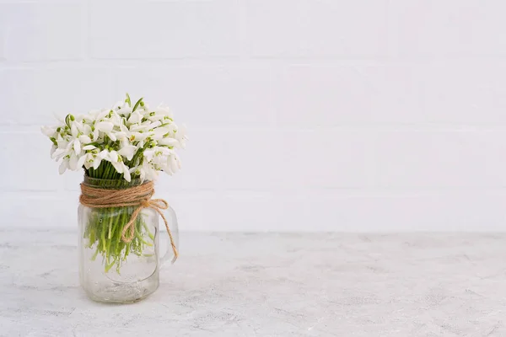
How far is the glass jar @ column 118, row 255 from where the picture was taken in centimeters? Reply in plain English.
94.0 centimetres from the camera.
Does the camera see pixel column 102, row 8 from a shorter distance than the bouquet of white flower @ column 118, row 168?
No
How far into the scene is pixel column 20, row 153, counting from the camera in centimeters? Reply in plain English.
120.3 centimetres or so.
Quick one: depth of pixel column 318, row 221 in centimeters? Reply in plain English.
121.9 centimetres.
